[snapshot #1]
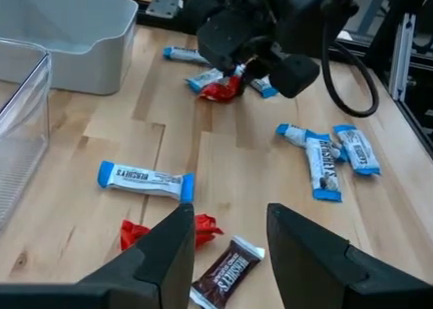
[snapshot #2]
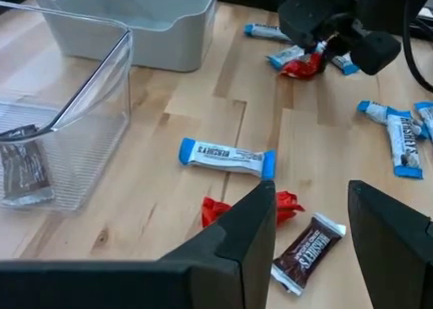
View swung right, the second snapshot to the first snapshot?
yes
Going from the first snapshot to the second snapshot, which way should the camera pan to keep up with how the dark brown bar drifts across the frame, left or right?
right
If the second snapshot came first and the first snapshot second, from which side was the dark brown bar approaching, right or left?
right
